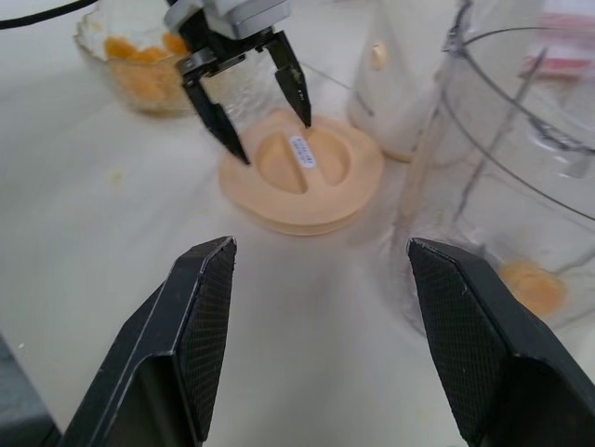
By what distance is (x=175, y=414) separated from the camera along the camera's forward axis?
2.45 inches

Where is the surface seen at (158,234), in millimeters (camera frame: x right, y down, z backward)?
(-105, 9, -283)

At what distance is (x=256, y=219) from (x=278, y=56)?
4.96 inches

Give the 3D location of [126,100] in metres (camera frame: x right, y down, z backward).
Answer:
(-0.162, -0.119, -0.352)

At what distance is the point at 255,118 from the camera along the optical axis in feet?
1.235

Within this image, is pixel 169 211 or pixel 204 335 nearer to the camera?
pixel 204 335

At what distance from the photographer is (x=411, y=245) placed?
0.347 ft

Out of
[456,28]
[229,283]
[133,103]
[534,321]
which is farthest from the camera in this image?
[133,103]

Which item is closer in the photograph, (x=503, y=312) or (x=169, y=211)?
(x=503, y=312)

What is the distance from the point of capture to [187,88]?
0.815ft

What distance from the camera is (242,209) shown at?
30.2 cm

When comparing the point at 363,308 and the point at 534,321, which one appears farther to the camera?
the point at 363,308

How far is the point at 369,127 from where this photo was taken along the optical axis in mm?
344

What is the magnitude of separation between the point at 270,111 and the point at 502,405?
36.1 centimetres

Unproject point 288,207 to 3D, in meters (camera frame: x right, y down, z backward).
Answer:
(-0.004, -0.012, -0.284)

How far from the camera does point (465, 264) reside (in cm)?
7.6

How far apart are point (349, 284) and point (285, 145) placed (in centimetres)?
13.2

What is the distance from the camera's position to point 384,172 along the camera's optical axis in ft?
1.090

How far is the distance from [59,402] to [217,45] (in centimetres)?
23.9

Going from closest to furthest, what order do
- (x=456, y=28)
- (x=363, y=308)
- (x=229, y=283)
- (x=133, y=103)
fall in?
(x=229, y=283)
(x=456, y=28)
(x=363, y=308)
(x=133, y=103)

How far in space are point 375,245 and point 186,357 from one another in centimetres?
23.8

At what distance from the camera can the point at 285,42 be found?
0.271 metres

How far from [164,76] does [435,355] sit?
1.065 feet
